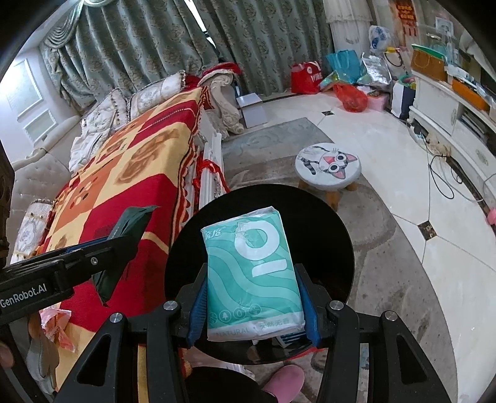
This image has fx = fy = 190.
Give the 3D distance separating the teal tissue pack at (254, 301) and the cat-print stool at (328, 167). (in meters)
0.682

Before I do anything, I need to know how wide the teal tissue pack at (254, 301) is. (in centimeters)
4.7

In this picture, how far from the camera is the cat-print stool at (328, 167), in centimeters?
65.6

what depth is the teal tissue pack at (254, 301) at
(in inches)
3.5

